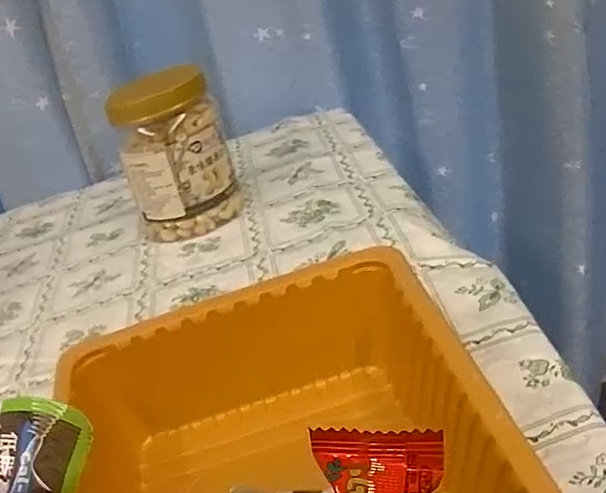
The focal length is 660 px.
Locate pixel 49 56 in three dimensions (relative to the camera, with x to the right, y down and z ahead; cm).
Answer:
(-31.1, -23.9, 76.9)

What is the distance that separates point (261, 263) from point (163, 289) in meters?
0.082

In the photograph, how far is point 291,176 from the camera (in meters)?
0.668

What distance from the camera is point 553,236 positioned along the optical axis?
38.28 inches

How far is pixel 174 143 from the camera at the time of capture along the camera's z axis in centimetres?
57.1

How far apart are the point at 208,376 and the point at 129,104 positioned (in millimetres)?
280

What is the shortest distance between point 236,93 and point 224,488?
58.1cm

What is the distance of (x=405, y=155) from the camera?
0.967m

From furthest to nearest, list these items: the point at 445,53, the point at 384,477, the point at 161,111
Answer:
the point at 445,53 → the point at 161,111 → the point at 384,477

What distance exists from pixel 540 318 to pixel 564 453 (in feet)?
2.653

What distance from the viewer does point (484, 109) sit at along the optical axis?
945 millimetres

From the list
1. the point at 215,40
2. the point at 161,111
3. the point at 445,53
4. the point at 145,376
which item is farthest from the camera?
the point at 445,53

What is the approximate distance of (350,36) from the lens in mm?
843

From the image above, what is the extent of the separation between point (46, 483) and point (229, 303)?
0.687 ft

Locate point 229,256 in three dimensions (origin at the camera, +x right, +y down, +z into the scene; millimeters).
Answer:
(-61, 8, 560)

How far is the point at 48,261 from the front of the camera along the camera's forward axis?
64.4cm

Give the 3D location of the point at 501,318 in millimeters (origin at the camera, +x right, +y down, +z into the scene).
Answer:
(126, 44, 416)

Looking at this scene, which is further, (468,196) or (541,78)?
(468,196)

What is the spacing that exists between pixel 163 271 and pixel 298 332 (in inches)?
8.16

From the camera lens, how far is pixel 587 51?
2.726ft

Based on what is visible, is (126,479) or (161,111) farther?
(161,111)

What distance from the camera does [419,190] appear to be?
991mm

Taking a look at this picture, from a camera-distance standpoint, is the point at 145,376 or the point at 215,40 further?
the point at 215,40
